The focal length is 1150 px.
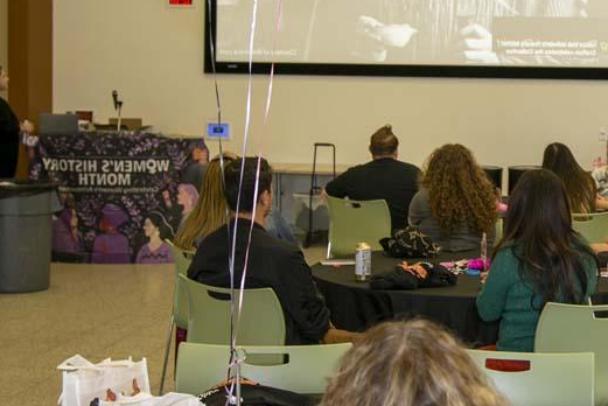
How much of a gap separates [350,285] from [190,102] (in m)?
6.88

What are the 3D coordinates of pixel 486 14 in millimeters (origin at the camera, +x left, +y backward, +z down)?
(-1705, -10690, -1773)

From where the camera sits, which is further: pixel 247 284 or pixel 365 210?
pixel 365 210

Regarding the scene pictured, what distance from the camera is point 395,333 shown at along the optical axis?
1.52 meters

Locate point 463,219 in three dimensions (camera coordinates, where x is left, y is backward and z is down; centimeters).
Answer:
(-78, -562, 8)

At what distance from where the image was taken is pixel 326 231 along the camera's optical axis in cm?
1094

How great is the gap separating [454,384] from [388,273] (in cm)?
335

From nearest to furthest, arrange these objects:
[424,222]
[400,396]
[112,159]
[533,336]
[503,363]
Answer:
[400,396] < [503,363] < [533,336] < [424,222] < [112,159]

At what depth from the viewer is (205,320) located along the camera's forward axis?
4.37 meters

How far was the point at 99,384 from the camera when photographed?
7.90 ft

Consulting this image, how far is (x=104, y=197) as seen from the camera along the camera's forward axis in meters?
9.52

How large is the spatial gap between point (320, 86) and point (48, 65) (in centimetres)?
279

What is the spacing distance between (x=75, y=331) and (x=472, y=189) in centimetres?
278

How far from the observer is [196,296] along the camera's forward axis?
4.34 meters

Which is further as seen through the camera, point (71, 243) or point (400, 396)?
point (71, 243)

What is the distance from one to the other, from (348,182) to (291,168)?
3.59 m

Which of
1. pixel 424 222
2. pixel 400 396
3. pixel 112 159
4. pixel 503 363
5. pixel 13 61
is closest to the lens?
pixel 400 396

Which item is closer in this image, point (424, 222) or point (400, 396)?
point (400, 396)

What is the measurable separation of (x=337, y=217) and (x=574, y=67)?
177 inches

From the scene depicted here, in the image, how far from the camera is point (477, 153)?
35.4 feet

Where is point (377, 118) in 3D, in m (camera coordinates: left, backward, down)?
(-0.70, -10.98, -0.81)

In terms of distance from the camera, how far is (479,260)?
17.0ft

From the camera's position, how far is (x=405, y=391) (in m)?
1.44
